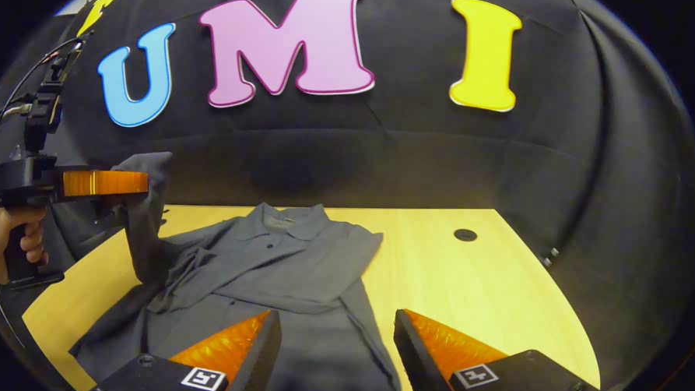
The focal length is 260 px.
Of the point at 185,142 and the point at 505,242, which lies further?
the point at 185,142

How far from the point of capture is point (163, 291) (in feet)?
0.970

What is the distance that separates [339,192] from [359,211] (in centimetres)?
7.5

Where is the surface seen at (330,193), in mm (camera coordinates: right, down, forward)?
(-42, -6, 622)

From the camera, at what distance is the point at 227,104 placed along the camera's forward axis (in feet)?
1.586

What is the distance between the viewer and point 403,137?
0.521m

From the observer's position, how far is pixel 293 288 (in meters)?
0.350

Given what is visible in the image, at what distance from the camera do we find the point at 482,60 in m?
0.399

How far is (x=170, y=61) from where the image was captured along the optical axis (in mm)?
411

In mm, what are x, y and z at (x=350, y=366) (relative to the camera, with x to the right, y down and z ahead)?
(6, 209, 211)

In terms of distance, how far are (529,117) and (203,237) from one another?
0.850 m

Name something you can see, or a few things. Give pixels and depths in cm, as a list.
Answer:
- grey collared shirt [293,265]: 40.6 cm

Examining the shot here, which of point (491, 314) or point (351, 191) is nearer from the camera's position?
point (491, 314)

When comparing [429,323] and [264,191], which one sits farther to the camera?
[264,191]

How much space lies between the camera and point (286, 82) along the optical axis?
0.451 meters

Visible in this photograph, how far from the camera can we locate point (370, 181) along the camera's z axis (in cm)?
59.3

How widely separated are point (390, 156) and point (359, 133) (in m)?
0.090

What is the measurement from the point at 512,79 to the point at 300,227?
628mm
